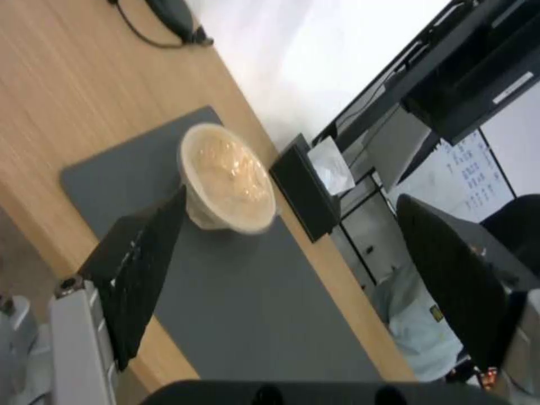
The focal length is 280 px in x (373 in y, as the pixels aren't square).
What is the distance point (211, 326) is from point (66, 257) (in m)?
0.172

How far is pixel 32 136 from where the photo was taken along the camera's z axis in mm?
277

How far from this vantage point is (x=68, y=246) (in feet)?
0.851

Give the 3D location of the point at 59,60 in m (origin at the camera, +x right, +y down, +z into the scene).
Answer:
(-0.267, -0.137, 0.341)

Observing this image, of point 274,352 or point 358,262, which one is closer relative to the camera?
point 274,352

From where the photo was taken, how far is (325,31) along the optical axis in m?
0.747

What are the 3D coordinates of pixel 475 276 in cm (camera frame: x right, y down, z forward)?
(6.3, 1.6, 8.2)

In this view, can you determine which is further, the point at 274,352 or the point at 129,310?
the point at 274,352

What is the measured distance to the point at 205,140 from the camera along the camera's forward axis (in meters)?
0.420

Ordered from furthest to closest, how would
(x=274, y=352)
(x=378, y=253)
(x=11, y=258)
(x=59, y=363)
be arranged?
(x=378, y=253) → (x=11, y=258) → (x=274, y=352) → (x=59, y=363)

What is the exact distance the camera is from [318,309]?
60.2cm

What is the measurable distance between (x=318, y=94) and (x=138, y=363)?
0.693m

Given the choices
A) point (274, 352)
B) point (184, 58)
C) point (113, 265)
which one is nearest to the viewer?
point (113, 265)

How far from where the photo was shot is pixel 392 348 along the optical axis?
915mm

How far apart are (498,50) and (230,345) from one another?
904 millimetres

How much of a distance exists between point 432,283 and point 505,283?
2.8 cm

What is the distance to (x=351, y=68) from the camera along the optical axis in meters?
0.759

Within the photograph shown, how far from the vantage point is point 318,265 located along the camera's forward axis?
2.367 feet

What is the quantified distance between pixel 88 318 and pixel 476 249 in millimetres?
111

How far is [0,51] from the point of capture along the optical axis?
28.9cm

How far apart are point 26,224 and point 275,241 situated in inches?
16.20

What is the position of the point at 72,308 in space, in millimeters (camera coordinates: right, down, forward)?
(-49, 20, 68)

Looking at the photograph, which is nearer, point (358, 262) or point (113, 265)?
point (113, 265)
